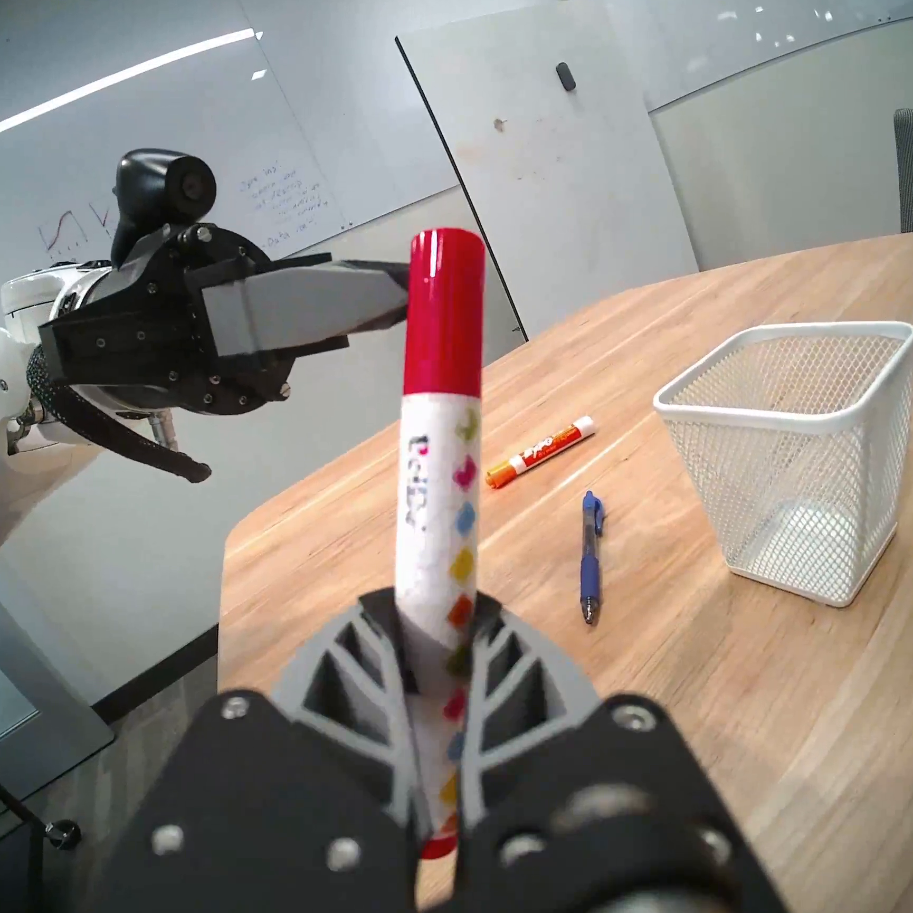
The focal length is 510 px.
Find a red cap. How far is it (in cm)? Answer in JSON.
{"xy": [446, 258], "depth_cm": 10.3}
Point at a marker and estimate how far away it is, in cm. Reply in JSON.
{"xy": [582, 429], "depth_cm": 49.5}
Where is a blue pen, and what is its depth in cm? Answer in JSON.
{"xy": [591, 509], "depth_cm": 37.4}
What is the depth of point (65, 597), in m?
1.738
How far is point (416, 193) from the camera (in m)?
2.123
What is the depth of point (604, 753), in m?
0.066
